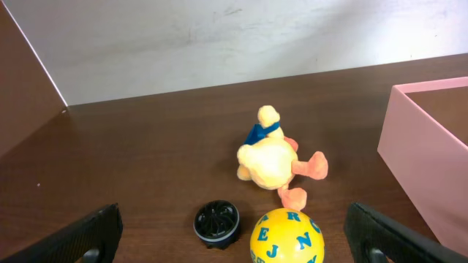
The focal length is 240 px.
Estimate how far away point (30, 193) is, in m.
0.39
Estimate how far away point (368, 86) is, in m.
0.50
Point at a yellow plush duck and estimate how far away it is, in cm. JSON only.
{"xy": [270, 165], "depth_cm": 28.5}
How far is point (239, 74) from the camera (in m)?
0.61
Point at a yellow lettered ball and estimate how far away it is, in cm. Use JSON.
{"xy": [287, 238], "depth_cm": 20.6}
